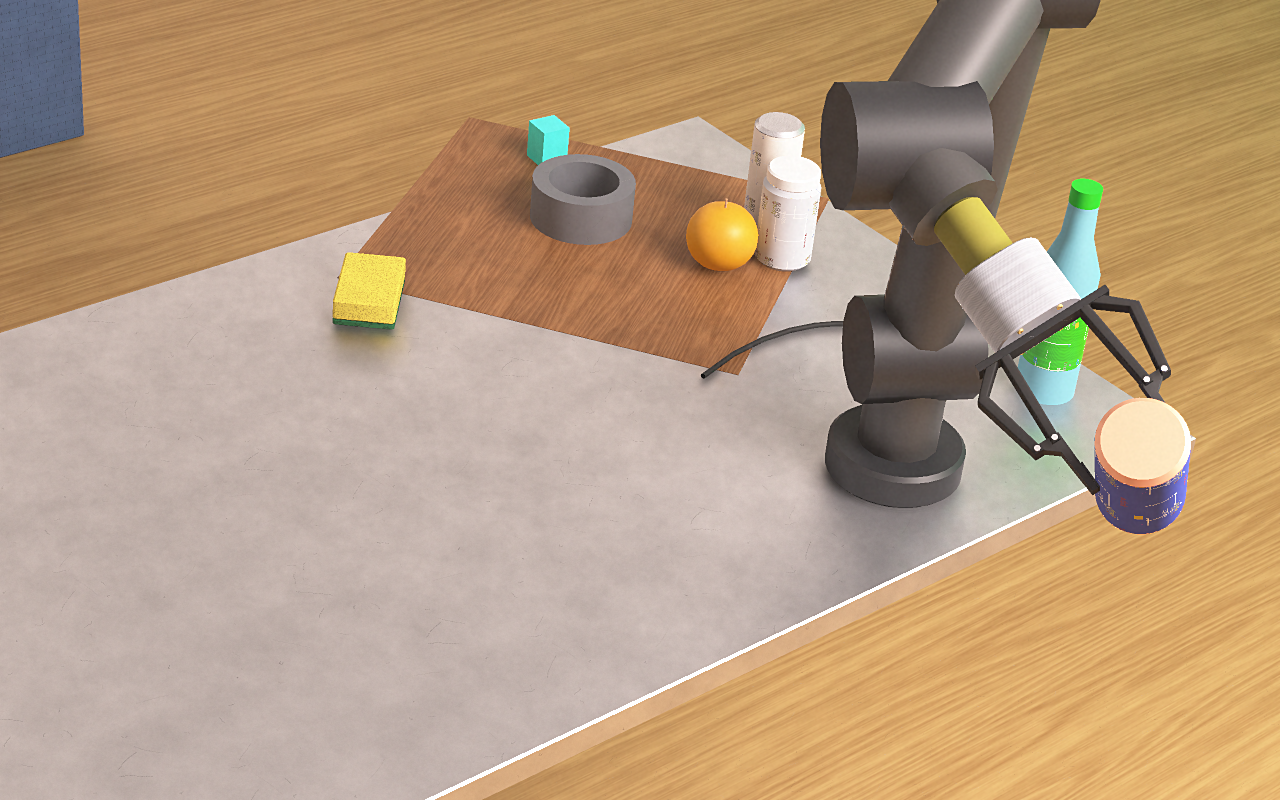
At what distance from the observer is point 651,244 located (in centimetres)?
265.3

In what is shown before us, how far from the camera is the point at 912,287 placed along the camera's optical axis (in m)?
2.183

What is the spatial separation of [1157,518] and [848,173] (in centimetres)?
34.5

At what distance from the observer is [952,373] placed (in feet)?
7.342

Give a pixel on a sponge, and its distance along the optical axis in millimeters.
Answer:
(369, 291), 2475 millimeters

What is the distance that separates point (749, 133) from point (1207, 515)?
1282mm

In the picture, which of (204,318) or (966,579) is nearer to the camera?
(204,318)

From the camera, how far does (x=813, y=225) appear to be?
102.74 inches

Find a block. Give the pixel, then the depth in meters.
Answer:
(547, 139), 2.751 meters

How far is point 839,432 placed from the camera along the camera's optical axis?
2332 millimetres

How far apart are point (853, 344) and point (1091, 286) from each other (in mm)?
273

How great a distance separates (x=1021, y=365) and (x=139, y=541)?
0.880m

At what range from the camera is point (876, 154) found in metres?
1.859

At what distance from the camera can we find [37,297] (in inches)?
156.39

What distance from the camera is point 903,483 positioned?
2281 mm

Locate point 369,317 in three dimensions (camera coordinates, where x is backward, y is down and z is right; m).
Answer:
(-2.466, -0.082, -0.267)

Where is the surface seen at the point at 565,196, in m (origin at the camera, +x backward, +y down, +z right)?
(-2.625, -0.214, -0.078)

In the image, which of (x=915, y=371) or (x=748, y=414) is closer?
(x=915, y=371)

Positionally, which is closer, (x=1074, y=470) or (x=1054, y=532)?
(x=1074, y=470)
